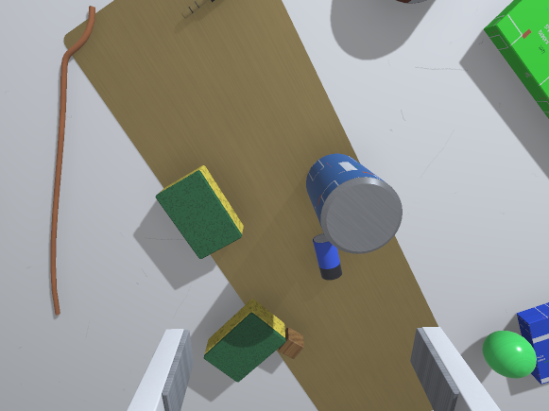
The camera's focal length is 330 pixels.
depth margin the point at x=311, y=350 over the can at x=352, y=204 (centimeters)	19.3
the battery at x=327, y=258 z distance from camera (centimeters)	38.2
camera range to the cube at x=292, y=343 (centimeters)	42.1
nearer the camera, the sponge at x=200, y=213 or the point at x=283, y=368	sponge at x=200, y=213
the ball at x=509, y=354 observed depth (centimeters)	40.3
